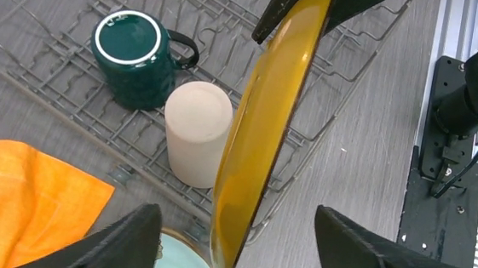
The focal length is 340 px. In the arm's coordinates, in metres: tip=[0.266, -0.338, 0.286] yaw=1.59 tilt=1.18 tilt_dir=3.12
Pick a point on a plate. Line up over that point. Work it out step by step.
Plate: at (274, 86)
Spot straight below the gripper: (236, 212)
Gap right in the image ~ 0.008 m
Gap up in the image ~ 0.030 m
Image right, in the arm's axes = (cos(yaw), sin(yaw)) = (cos(1.59), sin(1.59)) = (-0.019, 1.000)
Image up, in the arm's axes = (-sin(yaw), cos(yaw)) = (-1.000, -0.019)
Move = gap right * image right + gap up * image up = 0.008 * (-0.019, 1.000) + 0.030 * (-1.000, -0.019) = (-0.030, 0.007) m
New position = tip + move = (0.266, -0.338) + (-0.030, 0.007) = (0.236, -0.331) m
Length of the move = sqrt((-0.030)**2 + 0.007**2) = 0.031 m
Already lined up (within 0.02 m)? 0.031 >= 0.02, so no
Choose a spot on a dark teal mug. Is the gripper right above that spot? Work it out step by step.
Dark teal mug: at (129, 41)
Spot straight below the gripper: (236, 212)
Gap right in the image ~ -0.105 m
Gap up in the image ~ 0.213 m
Image right, in the arm's axes = (cos(yaw), sin(yaw)) = (cos(1.59), sin(1.59)) = (-0.019, 1.000)
Image up, in the arm's axes = (-sin(yaw), cos(yaw)) = (-1.000, -0.019)
Move = gap right * image right + gap up * image up = -0.105 * (-0.019, 1.000) + 0.213 * (-1.000, -0.019) = (-0.211, -0.109) m
New position = tip + move = (0.266, -0.338) + (-0.211, -0.109) = (0.055, -0.447) m
Length of the move = sqrt((-0.211)**2 + (-0.109)**2) = 0.237 m
Lined up (within 0.02 m)? 0.237 >= 0.02, so no
